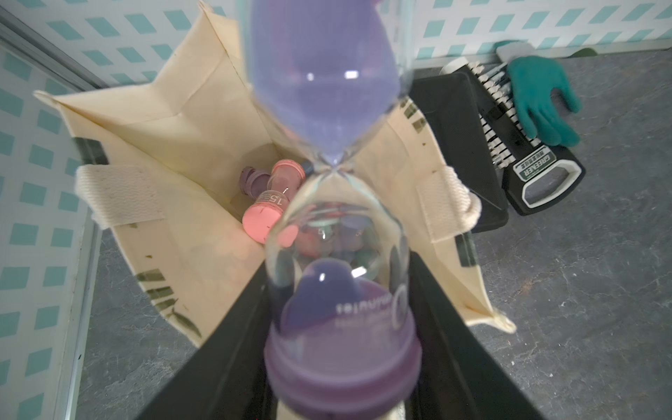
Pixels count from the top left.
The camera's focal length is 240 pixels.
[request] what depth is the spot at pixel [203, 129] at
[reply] 0.219 m
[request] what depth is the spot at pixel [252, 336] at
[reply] 0.062 m
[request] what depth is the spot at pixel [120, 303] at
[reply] 0.378 m
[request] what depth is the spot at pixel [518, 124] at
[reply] 0.416 m
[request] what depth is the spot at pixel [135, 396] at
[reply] 0.324 m
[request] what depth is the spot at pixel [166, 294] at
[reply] 0.137 m
